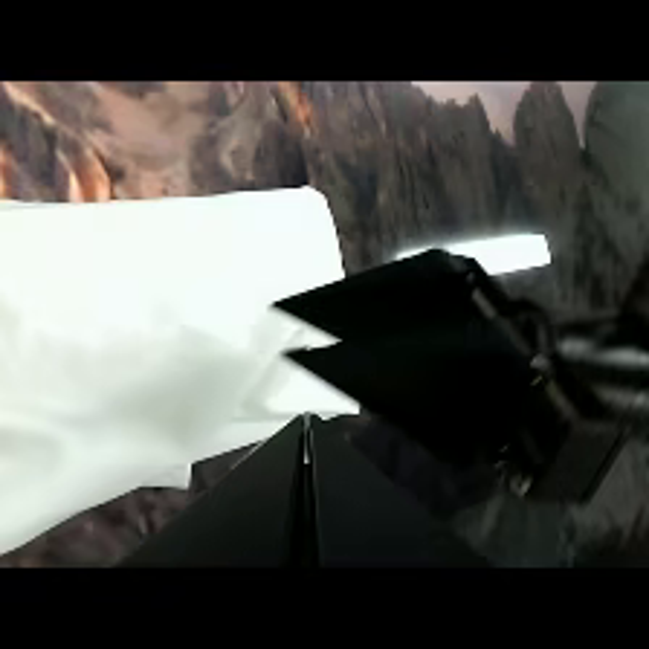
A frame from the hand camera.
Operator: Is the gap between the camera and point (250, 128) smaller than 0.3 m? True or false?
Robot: False
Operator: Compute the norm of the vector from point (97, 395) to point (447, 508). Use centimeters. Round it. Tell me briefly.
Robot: The estimated distance from point (447, 508) to point (97, 395) is 35 cm.
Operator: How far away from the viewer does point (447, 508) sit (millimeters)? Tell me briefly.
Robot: Seen from the camera, point (447, 508) lies at a depth of 639 mm.
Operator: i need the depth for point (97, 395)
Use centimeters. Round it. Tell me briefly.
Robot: The range from the camera to point (97, 395) is 45 cm.
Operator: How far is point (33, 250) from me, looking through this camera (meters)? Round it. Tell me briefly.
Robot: From where the picture was taken, point (33, 250) is about 0.44 m away.
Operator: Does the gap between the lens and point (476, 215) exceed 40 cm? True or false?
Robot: True
